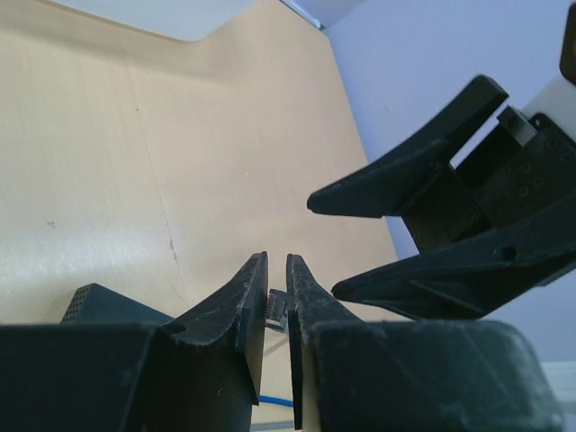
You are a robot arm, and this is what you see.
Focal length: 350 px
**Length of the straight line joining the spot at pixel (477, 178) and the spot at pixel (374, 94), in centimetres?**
69.8

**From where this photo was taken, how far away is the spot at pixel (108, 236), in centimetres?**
28.5

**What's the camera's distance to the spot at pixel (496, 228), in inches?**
7.4

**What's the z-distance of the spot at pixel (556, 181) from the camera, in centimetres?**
16.5

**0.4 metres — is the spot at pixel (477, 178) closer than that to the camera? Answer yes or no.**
Yes

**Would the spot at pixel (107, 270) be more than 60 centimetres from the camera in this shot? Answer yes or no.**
No

